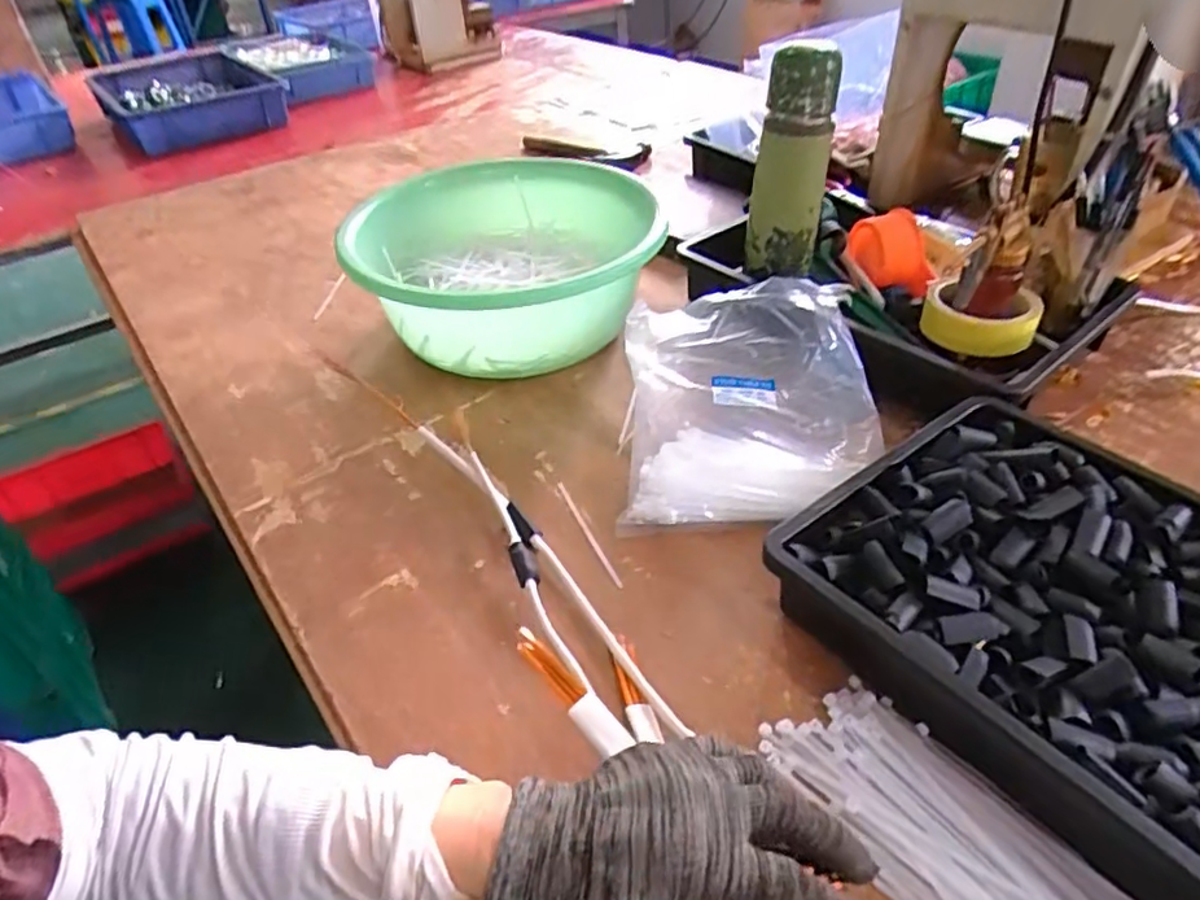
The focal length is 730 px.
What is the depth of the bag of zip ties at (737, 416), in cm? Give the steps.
Edge pixels: (622, 431), (881, 429)
Real size ~ 21.5 cm
Size in the image = sqrt((881 - 622)**2 + (431 - 429)**2) = 259 px
Depth = focal length * real size / size in the image = 730 * 21.5 / 259 = 60.6 cm
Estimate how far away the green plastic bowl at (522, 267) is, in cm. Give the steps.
Edge pixels: (334, 234), (668, 234)
Real size ~ 34.5 cm
Size in the image = 668 - 334 = 334 px
Depth = focal length * real size / size in the image = 730 * 34.5 / 334 = 75.4 cm
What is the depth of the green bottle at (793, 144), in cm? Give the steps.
Edge pixels: (810, 40), (772, 276)
Real size ~ 22.3 cm
Size in the image = sqrt((810 - 772)**2 + (276 - 40)**2) = 239 px
Depth = focal length * real size / size in the image = 730 * 22.3 / 239 = 68.1 cm
